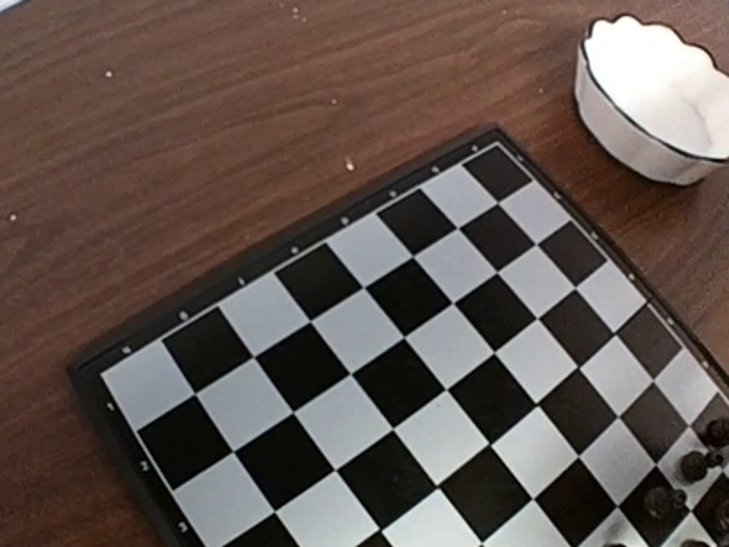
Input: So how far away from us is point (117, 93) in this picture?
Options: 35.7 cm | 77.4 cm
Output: 35.7 cm
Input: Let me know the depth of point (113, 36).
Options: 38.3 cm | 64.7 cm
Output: 38.3 cm
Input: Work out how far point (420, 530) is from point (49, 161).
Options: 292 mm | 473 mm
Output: 292 mm
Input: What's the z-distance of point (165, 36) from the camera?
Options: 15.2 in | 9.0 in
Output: 15.2 in
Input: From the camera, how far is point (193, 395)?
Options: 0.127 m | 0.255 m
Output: 0.255 m
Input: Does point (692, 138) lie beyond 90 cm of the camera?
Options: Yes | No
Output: No
